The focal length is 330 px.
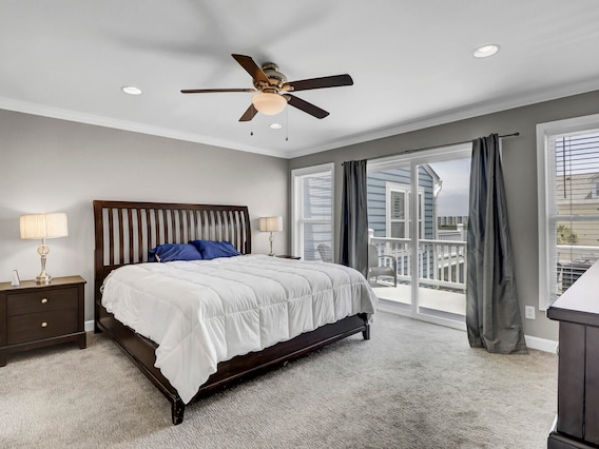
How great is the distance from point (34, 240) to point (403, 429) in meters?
4.16

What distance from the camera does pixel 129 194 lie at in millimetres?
4387

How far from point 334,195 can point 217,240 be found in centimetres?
201

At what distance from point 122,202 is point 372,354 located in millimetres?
3504

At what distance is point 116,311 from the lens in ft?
10.5

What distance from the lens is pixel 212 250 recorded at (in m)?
4.60

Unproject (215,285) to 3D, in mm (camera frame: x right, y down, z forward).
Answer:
(-667, 482, 2648)

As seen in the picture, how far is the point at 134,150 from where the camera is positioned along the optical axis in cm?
442

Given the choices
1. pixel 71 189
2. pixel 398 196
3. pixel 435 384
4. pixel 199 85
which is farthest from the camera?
pixel 398 196

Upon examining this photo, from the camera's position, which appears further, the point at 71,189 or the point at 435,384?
the point at 71,189

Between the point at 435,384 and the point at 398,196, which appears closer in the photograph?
the point at 435,384

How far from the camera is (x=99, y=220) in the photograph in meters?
4.01

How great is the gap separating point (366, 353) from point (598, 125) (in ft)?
10.0

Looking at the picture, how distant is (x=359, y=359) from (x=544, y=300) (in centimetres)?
199

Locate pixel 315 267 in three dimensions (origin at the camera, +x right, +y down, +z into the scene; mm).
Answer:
(177, 461, 3602)

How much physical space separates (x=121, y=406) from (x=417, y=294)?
3560 mm

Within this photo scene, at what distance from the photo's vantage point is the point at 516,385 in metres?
2.68

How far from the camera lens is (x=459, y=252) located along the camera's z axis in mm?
4460

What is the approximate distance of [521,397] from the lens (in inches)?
98.0

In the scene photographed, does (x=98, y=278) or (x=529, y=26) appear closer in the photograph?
(x=529, y=26)

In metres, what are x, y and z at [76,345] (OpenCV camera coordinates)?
(-2.40, 1.30, 3.58)

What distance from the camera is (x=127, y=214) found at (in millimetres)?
4313

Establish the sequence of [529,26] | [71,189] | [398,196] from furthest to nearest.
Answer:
[398,196] → [71,189] → [529,26]
